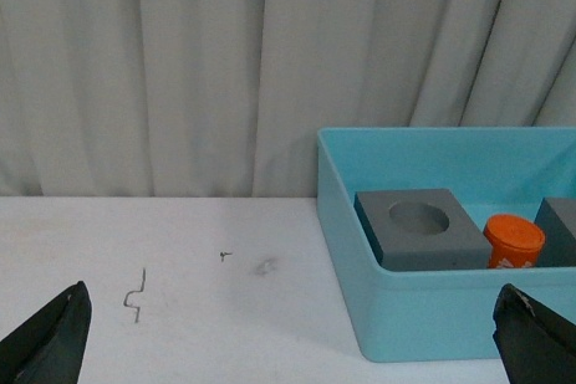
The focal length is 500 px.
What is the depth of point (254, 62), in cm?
49.9
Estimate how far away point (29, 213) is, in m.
0.567
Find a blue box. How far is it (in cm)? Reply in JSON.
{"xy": [409, 315], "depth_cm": 35.8}
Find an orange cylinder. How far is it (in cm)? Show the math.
Position in the image: (515, 239)
Edges: (489, 241), (544, 241)
Size in the image = 544 − 489 = 55 px
Physical size ≈ 4.3 cm
Distance from the camera = focal length × physical size / size in the image = 500 × 4.3 / 55 = 39.1 cm
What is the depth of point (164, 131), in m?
0.537
